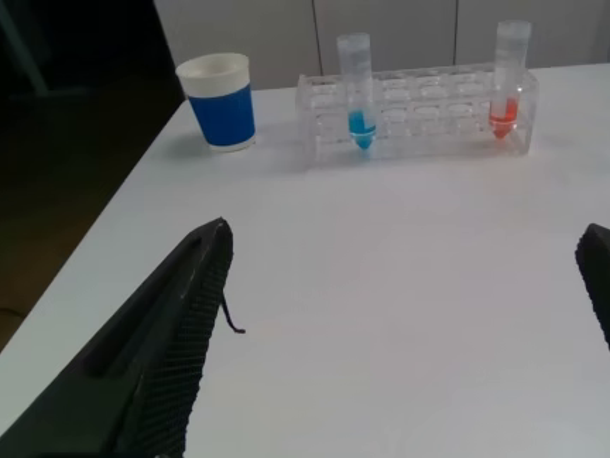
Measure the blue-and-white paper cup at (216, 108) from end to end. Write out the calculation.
Physical span ≈ 10.8 cm
Endpoints: (211, 54), (221, 150)
Apparent span = √((221 - 211)² + (150 - 54)²) = 97 px
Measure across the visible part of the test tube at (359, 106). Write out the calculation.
Physical span ≈ 10.9 cm
Endpoints: (352, 35), (364, 149)
Apparent span = √((364 - 352)² + (149 - 35)²) = 115 px
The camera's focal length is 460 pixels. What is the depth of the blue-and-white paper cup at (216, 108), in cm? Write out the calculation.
Distance = focal length × physical span / apparent span = 460 × 10.8 / 97 = 51.2 cm
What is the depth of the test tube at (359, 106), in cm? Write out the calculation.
Distance = focal length × physical span / apparent span = 460 × 10.9 / 115 = 43.6 cm
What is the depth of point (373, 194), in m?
0.440
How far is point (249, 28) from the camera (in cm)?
123.1
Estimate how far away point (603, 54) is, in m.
1.073
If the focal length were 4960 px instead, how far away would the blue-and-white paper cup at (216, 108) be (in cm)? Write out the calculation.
Distance = focal length × physical span / apparent span = 4960 × 10.8 / 97 = 552.2 cm
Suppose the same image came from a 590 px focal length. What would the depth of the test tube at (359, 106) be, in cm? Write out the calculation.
Distance = focal length × physical span / apparent span = 590 × 10.9 / 115 = 55.9 cm
